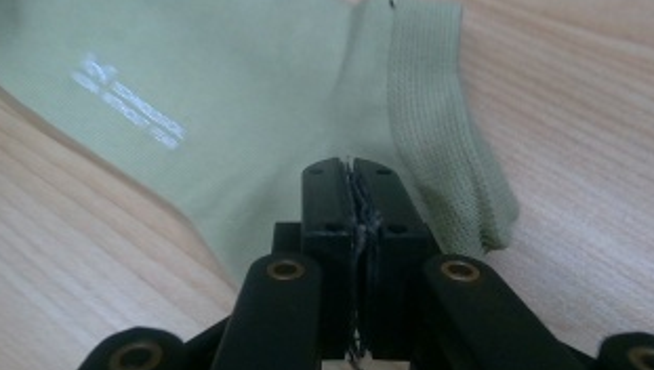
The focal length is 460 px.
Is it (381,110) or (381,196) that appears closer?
(381,196)

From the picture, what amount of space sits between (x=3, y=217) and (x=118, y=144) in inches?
1.61

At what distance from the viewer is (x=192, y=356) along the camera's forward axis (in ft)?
0.201

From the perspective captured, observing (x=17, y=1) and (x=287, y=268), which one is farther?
(x=17, y=1)

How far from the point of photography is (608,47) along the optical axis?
0.455 feet

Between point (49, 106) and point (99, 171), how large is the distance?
0.028 meters

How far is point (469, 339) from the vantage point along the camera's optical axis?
0.059m

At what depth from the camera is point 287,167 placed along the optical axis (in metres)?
0.114

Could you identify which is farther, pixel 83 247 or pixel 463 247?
pixel 83 247

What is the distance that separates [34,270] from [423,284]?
113 mm

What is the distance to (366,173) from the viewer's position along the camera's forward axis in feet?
0.315

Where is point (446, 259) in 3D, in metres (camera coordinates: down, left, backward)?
(0.012, -0.020, -0.076)

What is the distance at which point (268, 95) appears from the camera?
0.135 meters

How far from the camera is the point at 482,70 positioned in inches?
5.43

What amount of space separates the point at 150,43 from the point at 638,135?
5.74 inches

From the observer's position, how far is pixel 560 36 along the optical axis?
14.0 cm

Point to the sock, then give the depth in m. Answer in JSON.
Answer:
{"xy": [202, 62], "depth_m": 0.138}

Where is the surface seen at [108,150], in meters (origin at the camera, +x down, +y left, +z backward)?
(-0.010, 0.066, -0.134)
